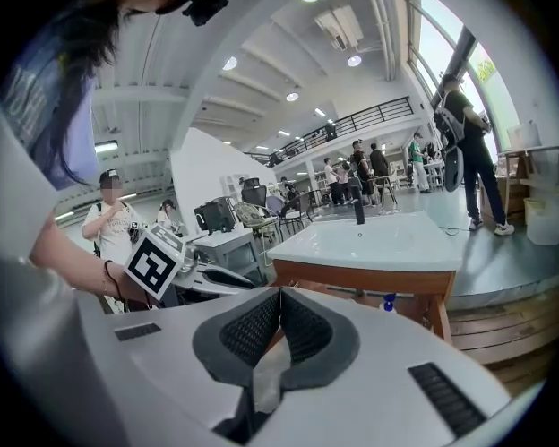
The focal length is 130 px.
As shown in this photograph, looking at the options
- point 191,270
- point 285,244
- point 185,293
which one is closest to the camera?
point 185,293

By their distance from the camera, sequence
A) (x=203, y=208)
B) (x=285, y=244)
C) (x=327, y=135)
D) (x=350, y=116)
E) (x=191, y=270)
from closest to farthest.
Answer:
(x=191, y=270) → (x=285, y=244) → (x=203, y=208) → (x=350, y=116) → (x=327, y=135)

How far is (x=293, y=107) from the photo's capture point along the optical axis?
4.680 meters

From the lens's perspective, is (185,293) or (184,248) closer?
(185,293)

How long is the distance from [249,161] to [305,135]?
9.814ft

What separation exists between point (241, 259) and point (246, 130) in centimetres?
663.6

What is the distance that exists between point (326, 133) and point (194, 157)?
5.323m

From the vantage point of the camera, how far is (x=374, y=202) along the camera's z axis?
9.428 feet

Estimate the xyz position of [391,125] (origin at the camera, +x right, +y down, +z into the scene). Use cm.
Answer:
(410.1, -359.1, 344.1)

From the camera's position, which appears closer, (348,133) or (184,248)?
(184,248)

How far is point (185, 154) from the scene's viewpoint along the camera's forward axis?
8.886 feet

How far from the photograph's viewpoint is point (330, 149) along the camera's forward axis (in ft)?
16.956

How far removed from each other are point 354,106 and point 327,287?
6606 millimetres

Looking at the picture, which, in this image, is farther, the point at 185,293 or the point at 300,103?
the point at 300,103

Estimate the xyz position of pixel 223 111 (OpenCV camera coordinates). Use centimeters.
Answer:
(-230.4, -456.1, 435.4)

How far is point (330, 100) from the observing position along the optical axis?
431.5 centimetres

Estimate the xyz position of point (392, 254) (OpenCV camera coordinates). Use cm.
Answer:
(28.8, 8.1, 28.1)

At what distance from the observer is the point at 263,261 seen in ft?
4.764

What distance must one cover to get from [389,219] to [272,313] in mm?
644

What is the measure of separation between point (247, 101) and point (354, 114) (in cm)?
434.5

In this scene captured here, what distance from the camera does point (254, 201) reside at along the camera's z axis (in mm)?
2211

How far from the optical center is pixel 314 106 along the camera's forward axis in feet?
14.791

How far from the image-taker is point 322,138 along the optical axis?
5.354 metres
